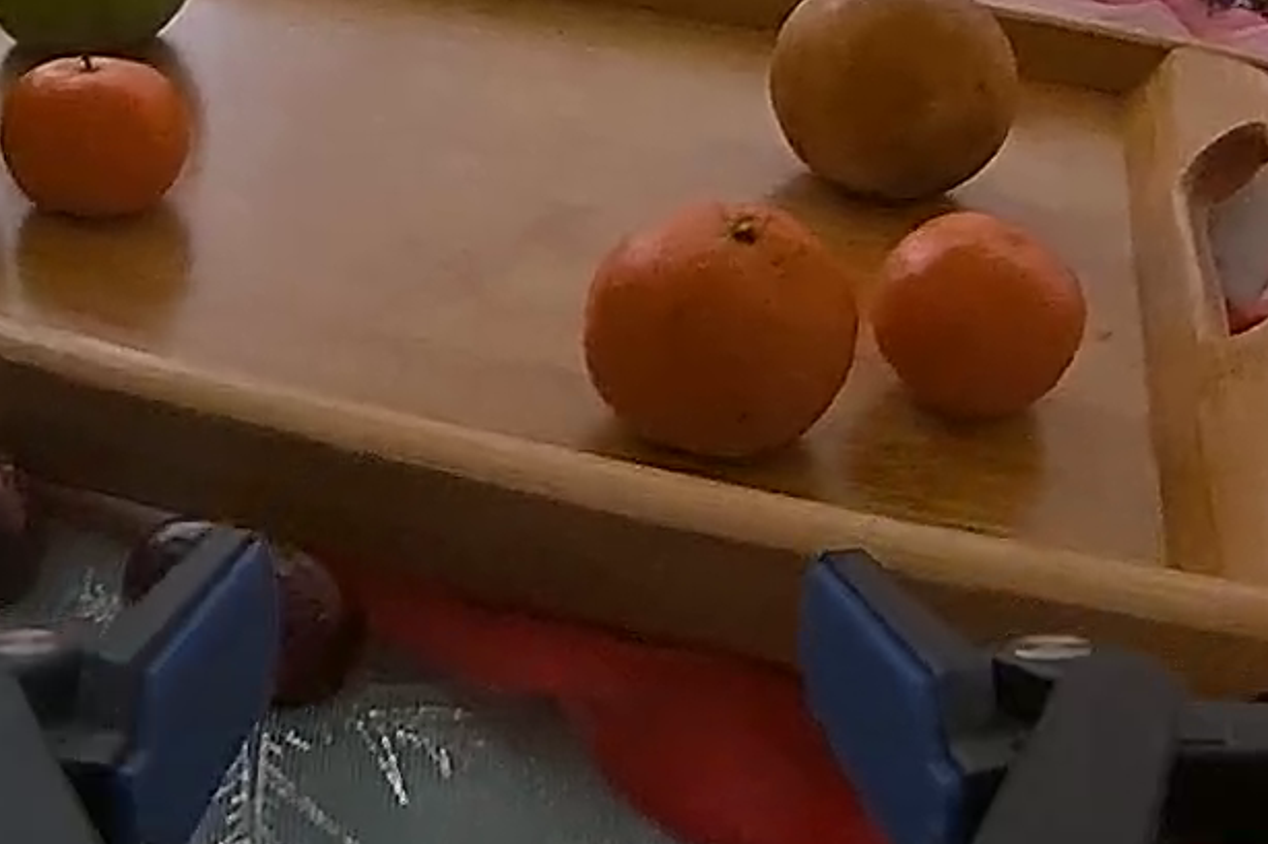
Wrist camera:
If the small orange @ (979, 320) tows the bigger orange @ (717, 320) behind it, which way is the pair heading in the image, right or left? right
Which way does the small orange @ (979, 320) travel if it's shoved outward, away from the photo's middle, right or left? right
